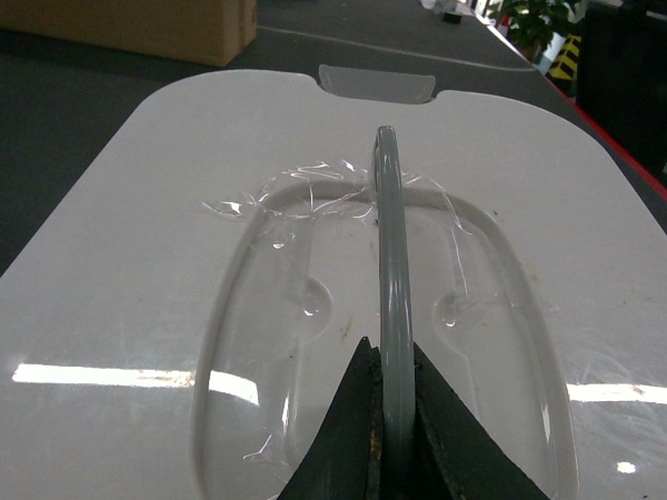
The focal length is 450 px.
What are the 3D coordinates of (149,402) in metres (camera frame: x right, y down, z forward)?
(-0.047, 0.039, 0.114)

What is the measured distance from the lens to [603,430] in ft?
0.384

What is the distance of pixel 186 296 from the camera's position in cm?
13.9

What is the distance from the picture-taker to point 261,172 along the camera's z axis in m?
0.185

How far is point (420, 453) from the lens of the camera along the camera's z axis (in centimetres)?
7.0

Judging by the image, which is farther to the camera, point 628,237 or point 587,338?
point 628,237

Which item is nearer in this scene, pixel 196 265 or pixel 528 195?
pixel 196 265

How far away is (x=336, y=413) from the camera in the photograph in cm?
7.5

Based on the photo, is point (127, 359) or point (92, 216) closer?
point (127, 359)

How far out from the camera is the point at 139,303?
136 mm

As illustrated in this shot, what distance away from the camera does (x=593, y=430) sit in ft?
0.383

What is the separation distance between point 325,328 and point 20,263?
0.099 metres

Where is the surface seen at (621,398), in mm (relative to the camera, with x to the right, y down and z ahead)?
(82, 43, 124)

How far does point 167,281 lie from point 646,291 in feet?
0.544

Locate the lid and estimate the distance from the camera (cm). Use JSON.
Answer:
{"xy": [115, 268], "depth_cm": 14.5}

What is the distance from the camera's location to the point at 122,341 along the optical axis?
12.7 centimetres

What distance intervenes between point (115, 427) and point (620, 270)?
17.3 centimetres

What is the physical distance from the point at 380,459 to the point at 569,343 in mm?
97
